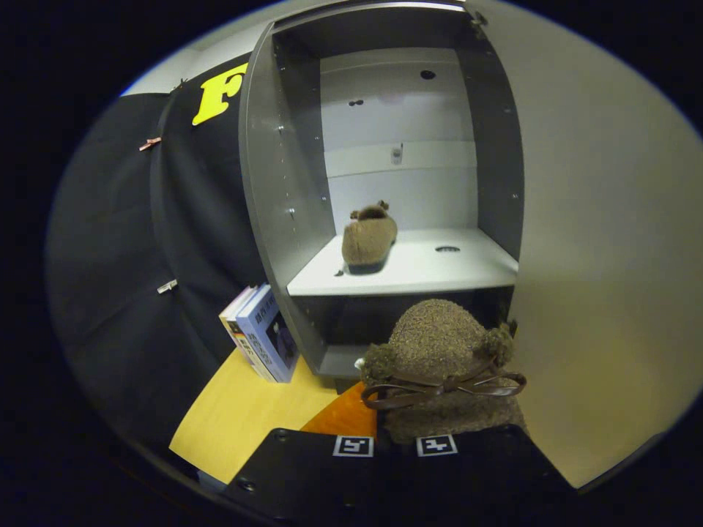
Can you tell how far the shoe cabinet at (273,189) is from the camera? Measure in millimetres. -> 346
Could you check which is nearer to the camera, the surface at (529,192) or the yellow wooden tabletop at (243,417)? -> surface at (529,192)
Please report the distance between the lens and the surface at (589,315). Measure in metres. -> 0.117
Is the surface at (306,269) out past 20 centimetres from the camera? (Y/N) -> Y
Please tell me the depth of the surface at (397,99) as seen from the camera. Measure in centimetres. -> 41.5
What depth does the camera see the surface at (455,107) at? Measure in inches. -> 15.3
